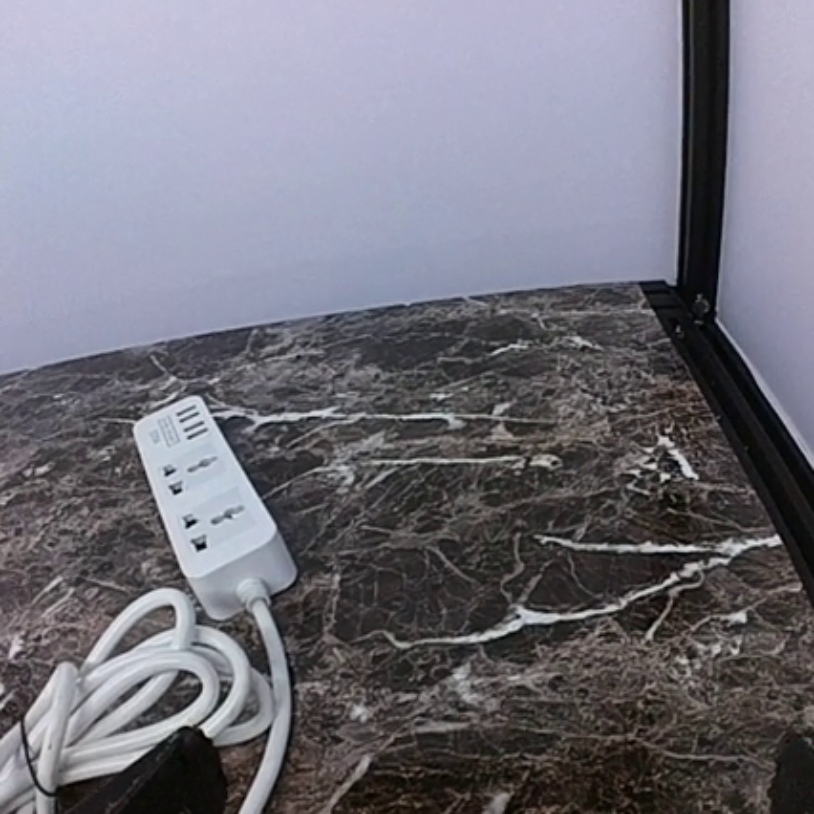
Prompt: Could you estimate how far the white strip is from the fingertips of the gripper, in cm? Leave out the unit.
Response: 25.8

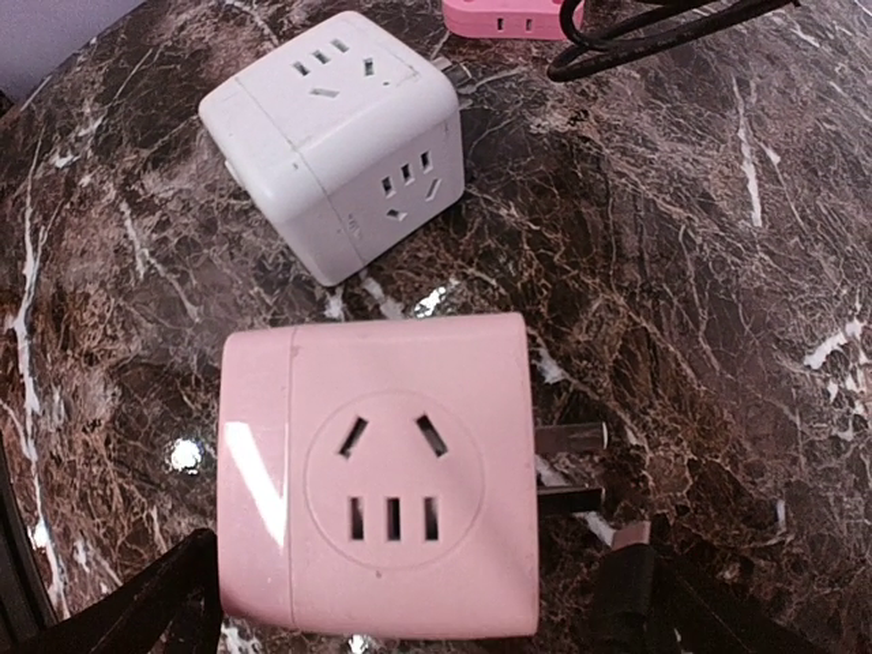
Prompt: Could you estimate how far the plug is from the fingertips of the gripper, in cm? Leave out the unit.
Response: 3.3

